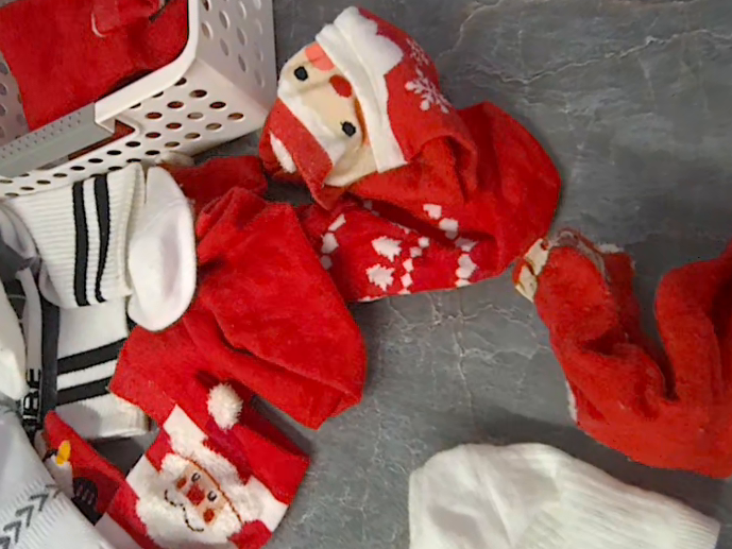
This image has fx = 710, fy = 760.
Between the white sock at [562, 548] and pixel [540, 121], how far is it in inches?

About 6.4 inches apart.

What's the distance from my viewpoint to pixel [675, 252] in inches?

I'd estimate 11.4 inches.

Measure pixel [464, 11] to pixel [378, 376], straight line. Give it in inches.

It comes to 6.6 inches.

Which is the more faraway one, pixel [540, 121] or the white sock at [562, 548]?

Pixel [540, 121], I'd say.

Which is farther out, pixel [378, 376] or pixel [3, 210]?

Pixel [3, 210], it's more distant.

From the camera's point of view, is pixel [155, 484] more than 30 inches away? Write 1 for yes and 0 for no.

0

